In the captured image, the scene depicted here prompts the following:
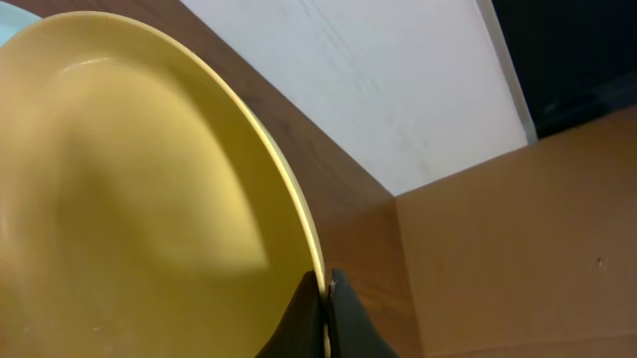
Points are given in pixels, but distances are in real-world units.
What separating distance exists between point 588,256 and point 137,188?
0.654 m

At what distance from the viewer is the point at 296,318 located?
66mm

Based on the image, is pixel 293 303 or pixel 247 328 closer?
pixel 293 303

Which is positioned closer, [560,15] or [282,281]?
[282,281]

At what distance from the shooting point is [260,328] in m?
0.119

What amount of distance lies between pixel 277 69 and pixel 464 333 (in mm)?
604

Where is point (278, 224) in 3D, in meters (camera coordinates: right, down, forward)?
(-0.012, 0.016, 0.108)

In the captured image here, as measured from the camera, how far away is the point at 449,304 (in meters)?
0.639

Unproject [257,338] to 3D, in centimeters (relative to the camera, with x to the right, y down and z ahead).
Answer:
(-2.2, 6.0, 11.9)

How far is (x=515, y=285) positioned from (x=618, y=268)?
0.475 ft

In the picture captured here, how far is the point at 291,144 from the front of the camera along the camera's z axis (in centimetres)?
59.7

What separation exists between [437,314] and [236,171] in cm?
66.0

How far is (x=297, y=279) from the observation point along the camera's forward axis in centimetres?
10.6

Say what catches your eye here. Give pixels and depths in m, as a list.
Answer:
- yellow plate (130, 199): 0.129 m

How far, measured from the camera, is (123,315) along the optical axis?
13.6 cm

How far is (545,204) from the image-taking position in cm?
59.9

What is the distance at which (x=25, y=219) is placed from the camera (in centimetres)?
13.3

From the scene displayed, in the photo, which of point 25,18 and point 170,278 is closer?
point 170,278
